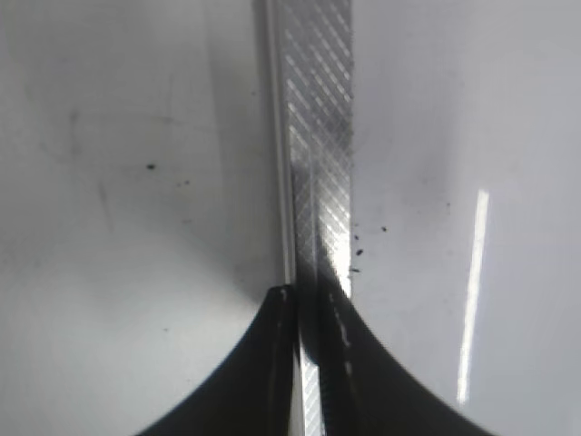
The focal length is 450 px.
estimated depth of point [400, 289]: 123 mm
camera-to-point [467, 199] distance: 119 mm
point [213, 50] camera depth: 96 mm
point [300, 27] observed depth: 93 mm
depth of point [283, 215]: 110 mm
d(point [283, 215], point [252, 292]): 24 mm
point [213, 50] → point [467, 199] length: 74 mm
